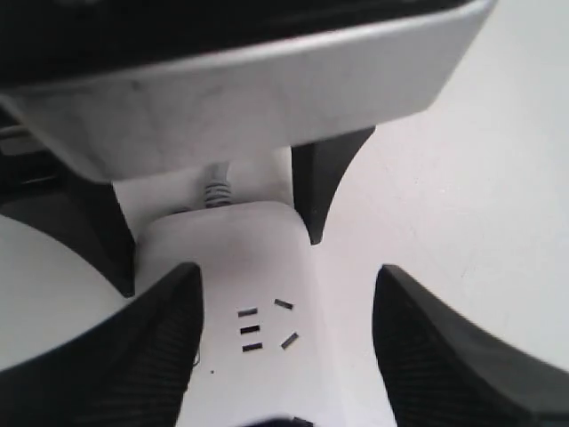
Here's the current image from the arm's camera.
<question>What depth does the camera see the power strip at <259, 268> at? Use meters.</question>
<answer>It's 0.174 meters away.</answer>
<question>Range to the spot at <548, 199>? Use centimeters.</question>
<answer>22.6 centimeters or so.</answer>
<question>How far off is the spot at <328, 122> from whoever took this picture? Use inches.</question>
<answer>I'd say 2.7 inches.</answer>
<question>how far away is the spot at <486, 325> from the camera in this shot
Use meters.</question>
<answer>The spot at <486, 325> sits about 0.205 meters away.</answer>
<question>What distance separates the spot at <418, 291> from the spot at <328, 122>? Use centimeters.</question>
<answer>Close to 5.1 centimeters.</answer>
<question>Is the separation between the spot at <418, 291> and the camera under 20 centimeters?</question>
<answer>Yes</answer>
